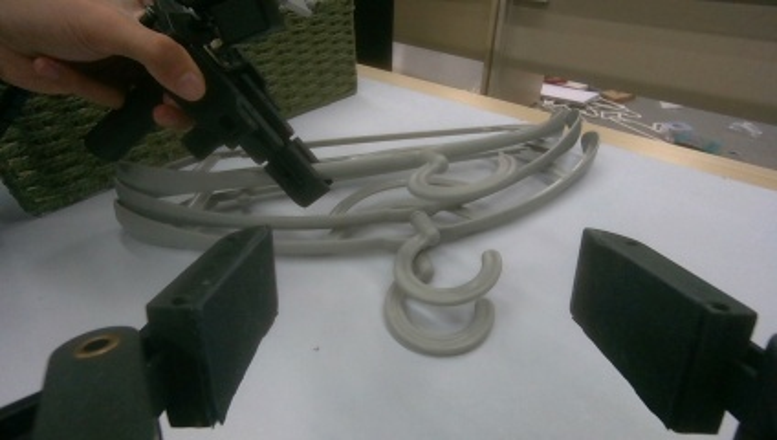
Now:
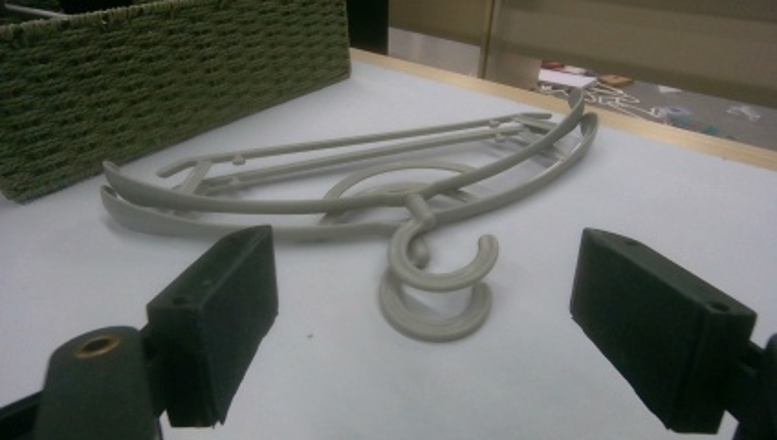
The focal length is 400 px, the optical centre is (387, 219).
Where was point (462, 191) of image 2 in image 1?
[466, 208]
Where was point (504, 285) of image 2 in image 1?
[507, 300]
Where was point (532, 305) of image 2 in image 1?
[534, 320]
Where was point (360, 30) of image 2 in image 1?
[365, 47]
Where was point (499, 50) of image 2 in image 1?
[502, 66]
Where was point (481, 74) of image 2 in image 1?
[484, 90]
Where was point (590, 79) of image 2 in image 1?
[593, 94]
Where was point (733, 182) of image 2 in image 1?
[732, 201]
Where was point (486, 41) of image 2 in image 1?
[489, 57]
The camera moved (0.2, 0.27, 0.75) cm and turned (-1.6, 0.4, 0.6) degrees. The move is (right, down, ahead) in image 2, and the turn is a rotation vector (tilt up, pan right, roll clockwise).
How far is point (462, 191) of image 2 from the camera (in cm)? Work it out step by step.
Same point in image 1: (466, 208)
Lens distortion: small
Without the rotation = (466, 208) rotated by (1.6, -0.4, -0.6) degrees = (463, 196)
Shift in y = 196 − 191 = 5 px, too small to triangulate
Depth by eye ≈ 30.6 cm
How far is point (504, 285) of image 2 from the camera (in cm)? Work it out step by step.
Same point in image 1: (507, 300)
Lens distortion: small
Without the rotation = (507, 300) rotated by (1.6, -0.4, -0.6) degrees = (504, 287)
Shift in y = 287 − 285 = 2 px, too small to triangulate
Depth by eye ≈ 23.9 cm
